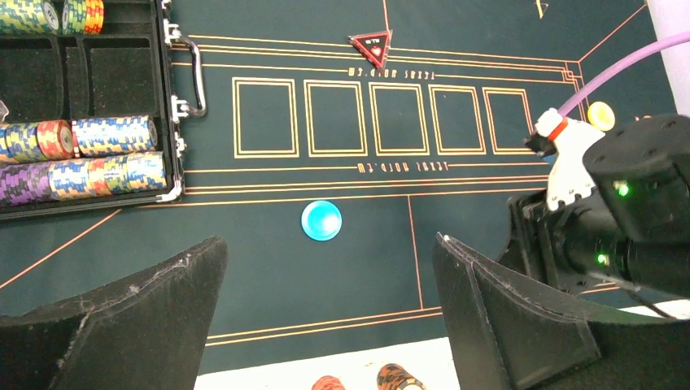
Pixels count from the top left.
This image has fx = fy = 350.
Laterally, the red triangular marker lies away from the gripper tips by four centimetres to the right.
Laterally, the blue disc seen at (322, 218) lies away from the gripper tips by two centimetres to the left.
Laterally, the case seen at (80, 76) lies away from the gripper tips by thirty centimetres to the left.
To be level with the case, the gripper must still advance twenty-eight centimetres.
